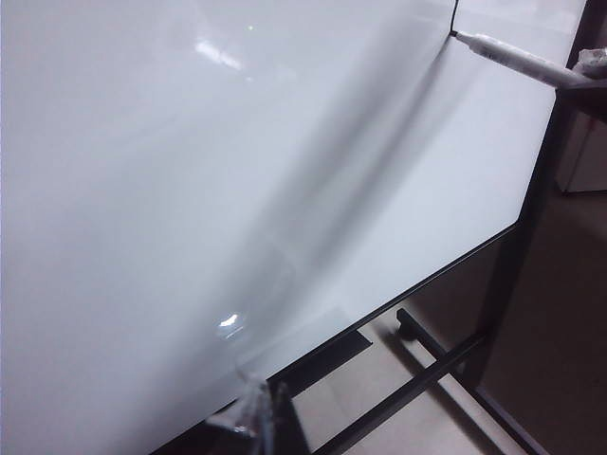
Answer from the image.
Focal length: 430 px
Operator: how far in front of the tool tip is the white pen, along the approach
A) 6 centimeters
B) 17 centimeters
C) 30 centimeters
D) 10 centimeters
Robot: C
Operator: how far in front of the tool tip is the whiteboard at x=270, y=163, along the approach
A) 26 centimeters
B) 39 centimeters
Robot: A
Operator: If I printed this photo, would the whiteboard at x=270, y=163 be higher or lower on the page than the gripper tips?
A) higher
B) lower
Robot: A
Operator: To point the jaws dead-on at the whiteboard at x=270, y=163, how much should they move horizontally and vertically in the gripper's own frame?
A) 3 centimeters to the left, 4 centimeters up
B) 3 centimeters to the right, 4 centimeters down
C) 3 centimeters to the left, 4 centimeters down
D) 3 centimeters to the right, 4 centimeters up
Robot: C
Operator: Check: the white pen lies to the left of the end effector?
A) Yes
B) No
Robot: B
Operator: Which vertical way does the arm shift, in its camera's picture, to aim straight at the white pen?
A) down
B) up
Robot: B
